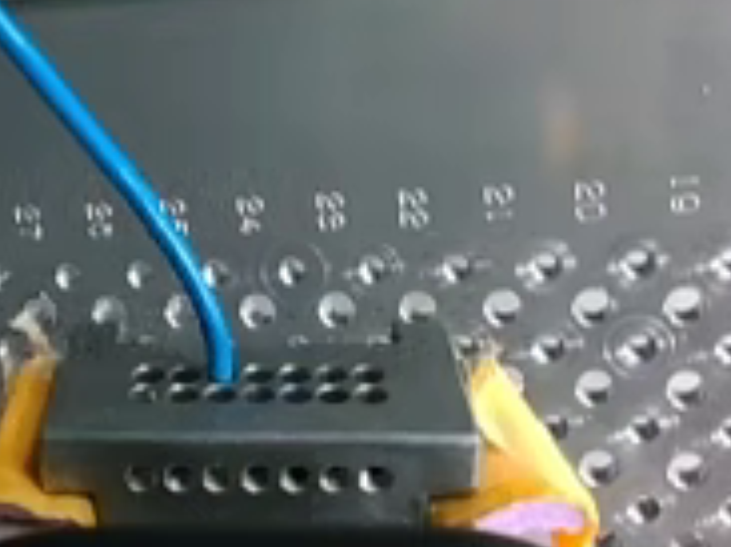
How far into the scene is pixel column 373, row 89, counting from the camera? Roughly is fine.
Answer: around 28 centimetres
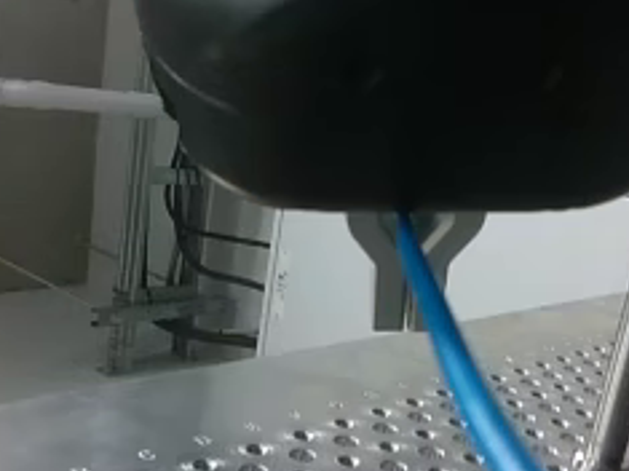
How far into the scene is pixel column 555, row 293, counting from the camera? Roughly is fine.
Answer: around 127 centimetres
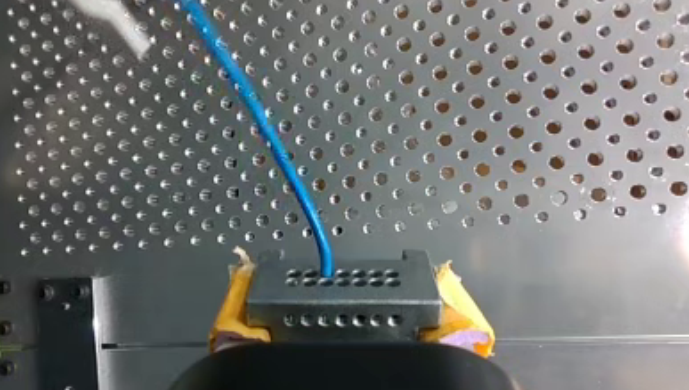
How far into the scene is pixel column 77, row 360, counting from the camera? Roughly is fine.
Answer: around 37 centimetres
